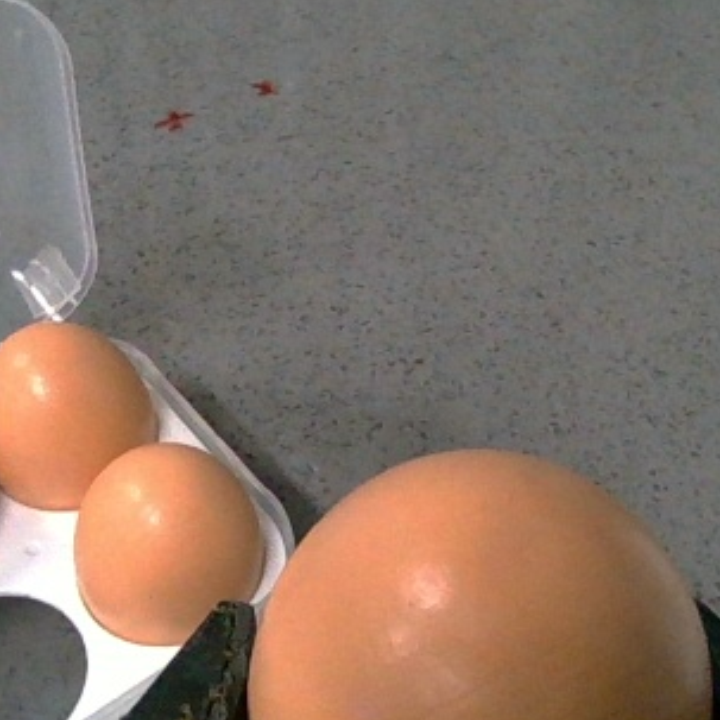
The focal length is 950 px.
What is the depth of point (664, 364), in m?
0.303
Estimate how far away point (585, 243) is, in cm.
34.4
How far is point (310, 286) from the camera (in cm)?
32.2
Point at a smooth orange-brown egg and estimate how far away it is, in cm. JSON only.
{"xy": [483, 680], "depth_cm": 7.1}
